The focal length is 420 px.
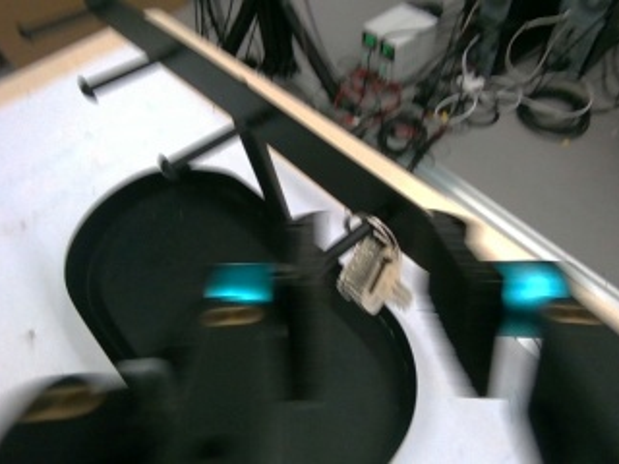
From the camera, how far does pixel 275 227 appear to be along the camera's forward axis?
34.5cm

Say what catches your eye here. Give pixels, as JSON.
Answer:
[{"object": "small padlock", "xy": [370, 273]}]

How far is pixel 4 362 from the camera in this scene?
31.1 cm

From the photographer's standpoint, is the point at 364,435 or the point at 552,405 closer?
the point at 552,405

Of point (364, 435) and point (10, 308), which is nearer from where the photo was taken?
point (364, 435)

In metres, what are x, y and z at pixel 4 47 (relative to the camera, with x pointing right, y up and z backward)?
(-1.000, 0.608, -1.422)

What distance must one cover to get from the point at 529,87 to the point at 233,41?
952 mm

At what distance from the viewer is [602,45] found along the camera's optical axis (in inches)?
50.48

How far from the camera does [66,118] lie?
458 millimetres

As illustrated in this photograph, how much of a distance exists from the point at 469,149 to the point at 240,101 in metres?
1.22

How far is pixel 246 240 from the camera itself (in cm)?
34.5

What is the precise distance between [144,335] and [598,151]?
137.0 centimetres

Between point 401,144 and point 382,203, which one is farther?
point 401,144

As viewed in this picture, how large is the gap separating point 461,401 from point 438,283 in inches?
8.40

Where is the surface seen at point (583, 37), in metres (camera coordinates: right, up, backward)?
(0.842, 0.598, -1.242)

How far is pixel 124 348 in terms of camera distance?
29.9 centimetres

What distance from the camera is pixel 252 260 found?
33.4 cm

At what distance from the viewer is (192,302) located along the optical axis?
320 millimetres
